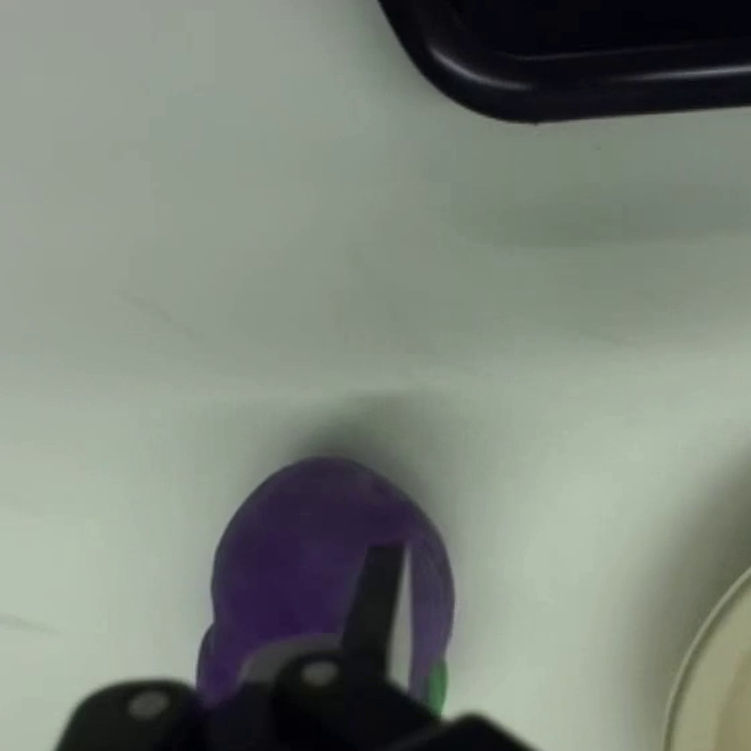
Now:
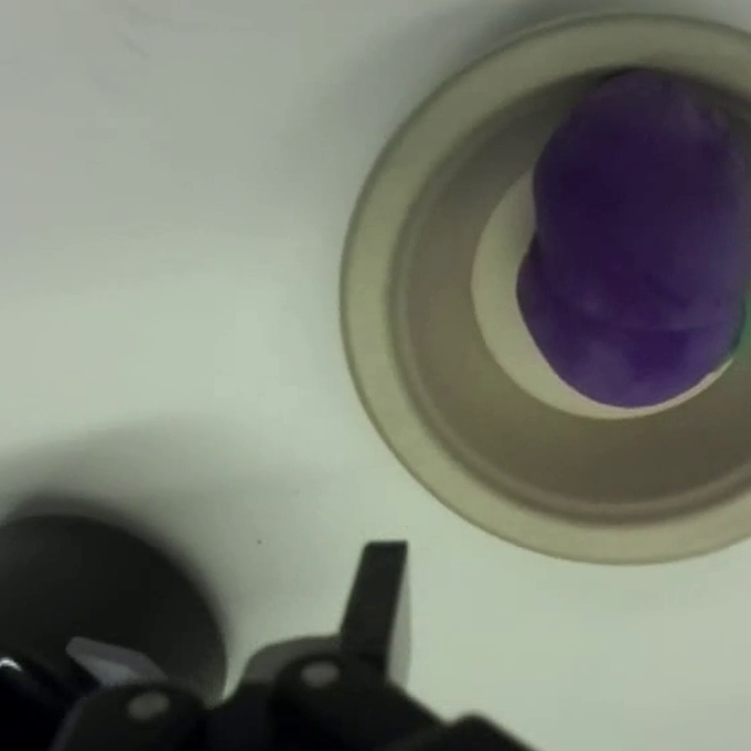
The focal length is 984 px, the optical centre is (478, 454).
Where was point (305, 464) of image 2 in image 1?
out of view
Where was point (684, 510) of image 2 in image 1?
out of view
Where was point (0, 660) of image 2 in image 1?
out of view
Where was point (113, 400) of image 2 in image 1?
hidden
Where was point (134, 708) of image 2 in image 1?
on the gripper
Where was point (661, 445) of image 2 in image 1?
out of view
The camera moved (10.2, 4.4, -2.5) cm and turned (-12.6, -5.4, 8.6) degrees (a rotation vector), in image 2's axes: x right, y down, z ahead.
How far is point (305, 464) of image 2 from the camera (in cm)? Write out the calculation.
Same point in image 1: out of view, so can't triangulate
Depth by eye ≈ 34.8 cm
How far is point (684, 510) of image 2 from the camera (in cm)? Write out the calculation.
Same point in image 1: out of view, so can't triangulate
Depth by eye ≈ 29.6 cm
